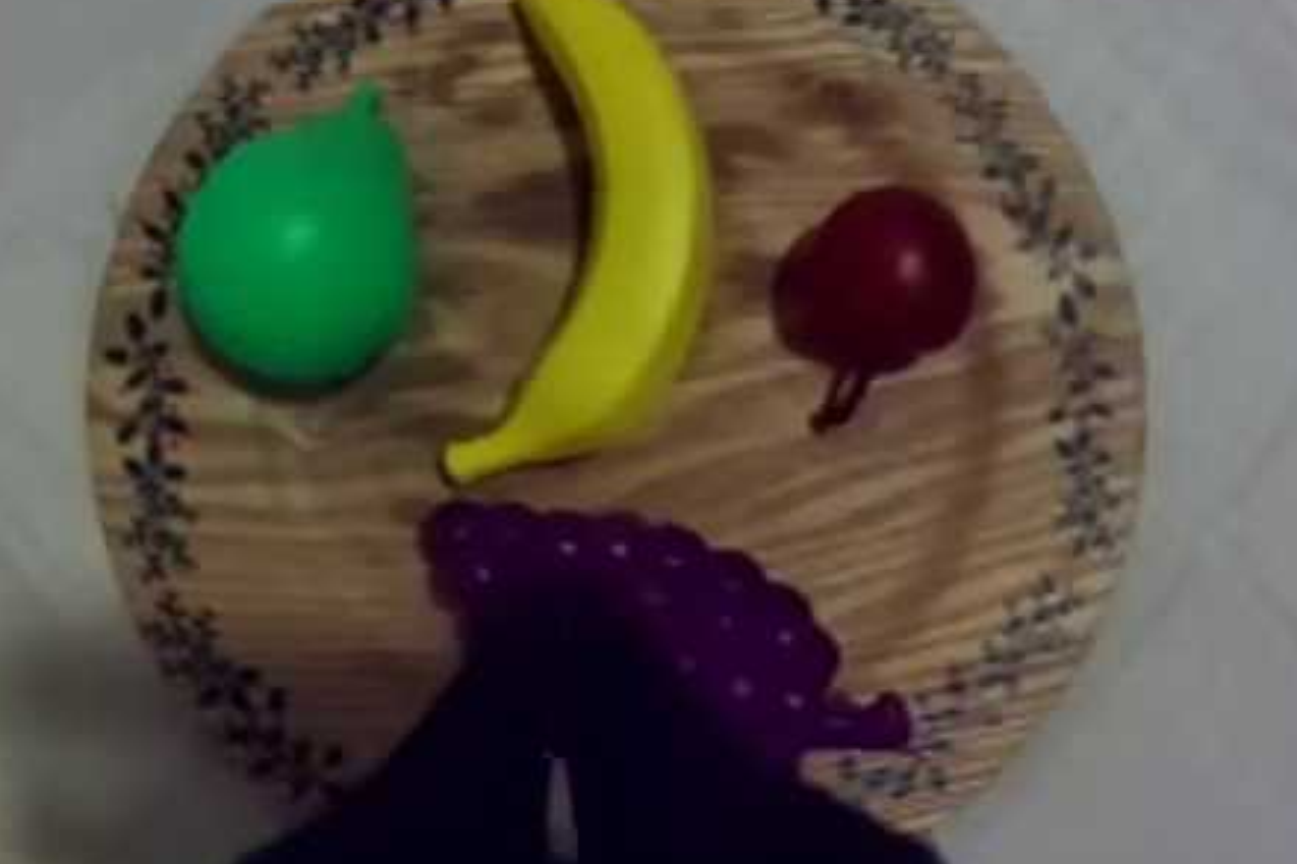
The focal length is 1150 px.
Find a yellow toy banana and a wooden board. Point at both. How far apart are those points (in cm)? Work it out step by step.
Yellow toy banana: at (608, 364), depth ≈ 30.9 cm
Wooden board: at (938, 517), depth ≈ 32.7 cm
Gap across the image ≈ 11.2 cm
Depth gap = 32.7 - 30.9 = 1.8 cm
Distance = √(gap across the image² + depth gap²) = √(11.2² + 1.8²) = 11.3 cm
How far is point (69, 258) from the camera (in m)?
0.353
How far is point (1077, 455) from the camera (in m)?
0.324
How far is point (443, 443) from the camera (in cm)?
33.9
